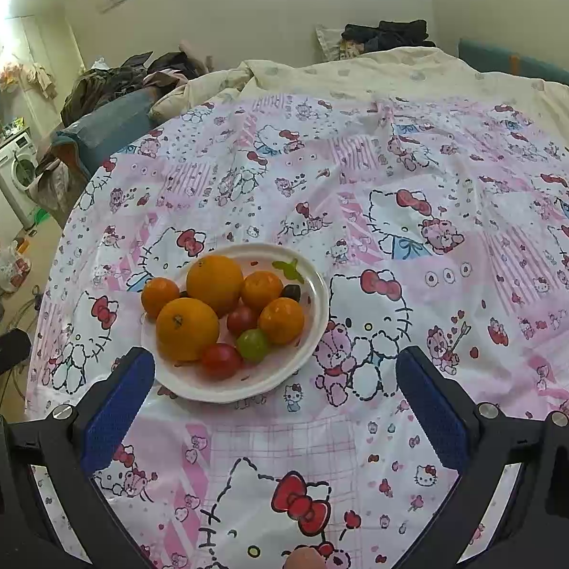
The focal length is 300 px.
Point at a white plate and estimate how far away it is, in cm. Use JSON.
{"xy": [285, 360], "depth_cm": 25.0}
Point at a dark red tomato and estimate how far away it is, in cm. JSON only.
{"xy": [221, 360], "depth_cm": 25.0}
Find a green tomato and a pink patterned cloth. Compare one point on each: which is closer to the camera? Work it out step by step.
Green tomato: pixel (253, 345), depth ~ 25.6 cm
Pink patterned cloth: pixel (457, 233), depth ~ 29.4 cm
Compare the depths: 25.6 < 29.4
Answer: green tomato
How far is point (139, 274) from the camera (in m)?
0.366
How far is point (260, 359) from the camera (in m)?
0.258
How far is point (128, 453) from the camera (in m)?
0.204
